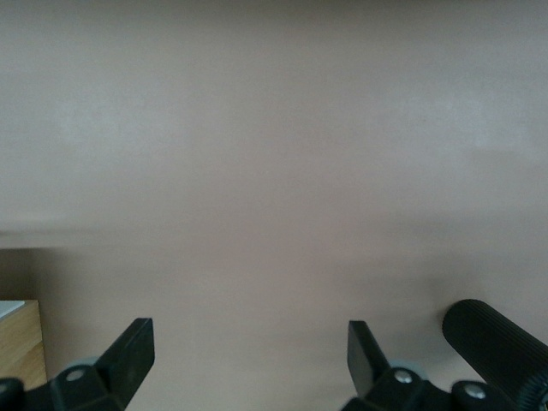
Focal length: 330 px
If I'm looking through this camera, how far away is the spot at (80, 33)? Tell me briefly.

Roughly 0.506 meters.

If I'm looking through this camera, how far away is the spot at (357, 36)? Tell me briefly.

Roughly 0.510 meters.

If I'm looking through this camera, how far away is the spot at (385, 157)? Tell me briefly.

Roughly 0.539 meters.

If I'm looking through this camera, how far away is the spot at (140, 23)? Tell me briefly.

Roughly 0.504 meters.

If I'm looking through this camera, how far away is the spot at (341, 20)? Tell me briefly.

Roughly 0.506 meters.

